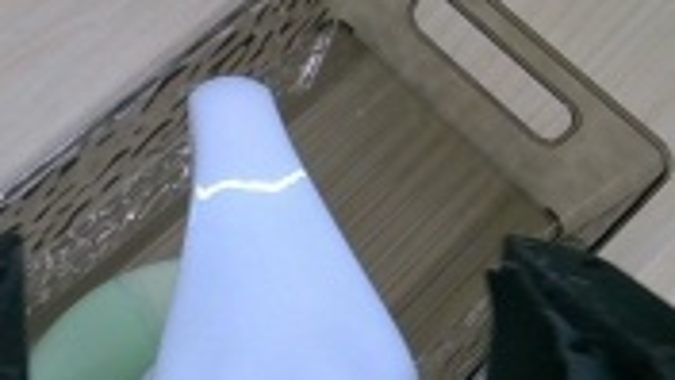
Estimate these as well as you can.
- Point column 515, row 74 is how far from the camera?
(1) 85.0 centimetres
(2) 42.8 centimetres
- (2) 42.8 centimetres
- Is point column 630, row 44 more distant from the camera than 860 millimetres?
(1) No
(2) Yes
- (1) No
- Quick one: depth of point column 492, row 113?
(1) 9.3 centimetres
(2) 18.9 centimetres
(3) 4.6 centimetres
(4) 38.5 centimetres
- (4) 38.5 centimetres
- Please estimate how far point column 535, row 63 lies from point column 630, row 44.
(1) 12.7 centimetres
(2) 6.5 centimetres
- (1) 12.7 centimetres
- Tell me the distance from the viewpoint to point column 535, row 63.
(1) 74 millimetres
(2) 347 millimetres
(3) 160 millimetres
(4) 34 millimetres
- (2) 347 millimetres
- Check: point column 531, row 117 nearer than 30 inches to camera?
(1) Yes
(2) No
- (1) Yes
